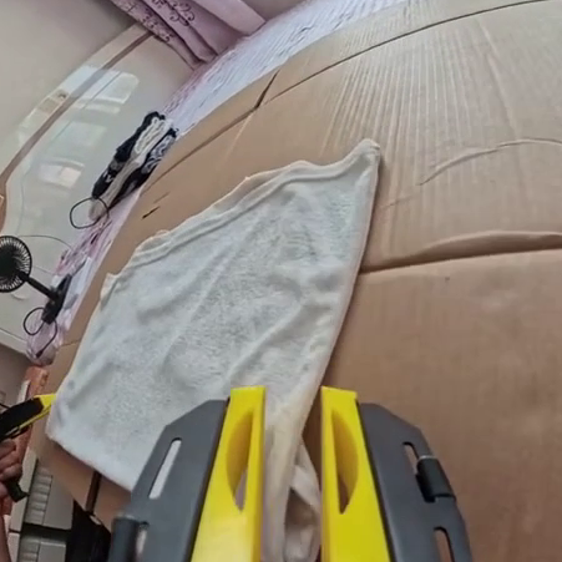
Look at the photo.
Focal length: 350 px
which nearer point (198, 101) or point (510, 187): Point (510, 187)
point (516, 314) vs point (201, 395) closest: Point (516, 314)
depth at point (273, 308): 36cm
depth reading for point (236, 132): 92cm
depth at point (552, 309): 20cm
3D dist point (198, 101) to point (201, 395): 200cm
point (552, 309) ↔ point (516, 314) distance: 3cm
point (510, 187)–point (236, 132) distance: 78cm
